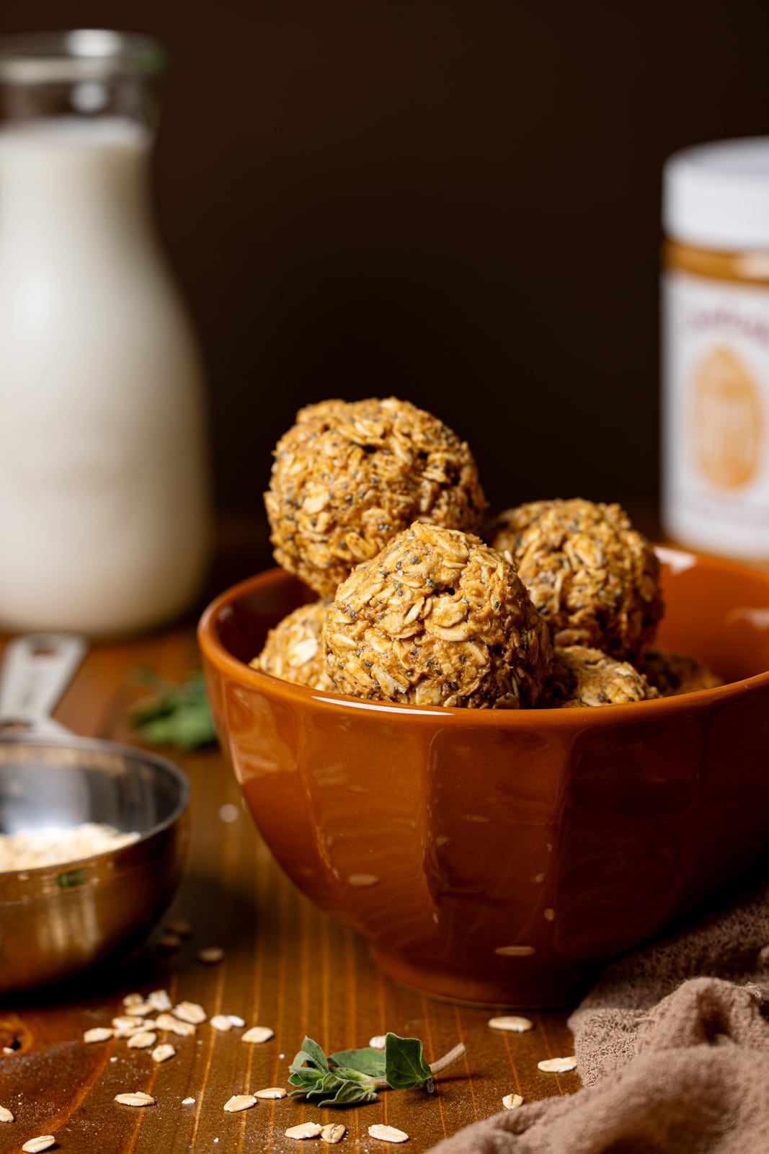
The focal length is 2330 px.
Query: Could a parallel gripper set to 1 in close around the oatmeal energy ball at (438, 626)? (yes/no)
Result: no
Query: Can you tell how far the oregano sprig at (365, 1070) is from the camera? Answer in a sentence.
Result: The oregano sprig at (365, 1070) has a depth from the camera of 16.9 in.
